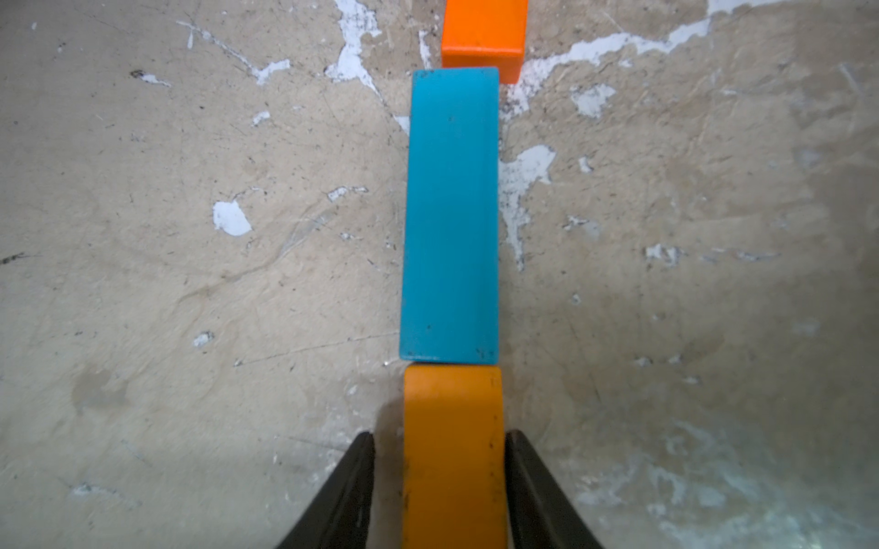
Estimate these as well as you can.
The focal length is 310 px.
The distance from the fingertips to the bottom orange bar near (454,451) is 0.01 metres.
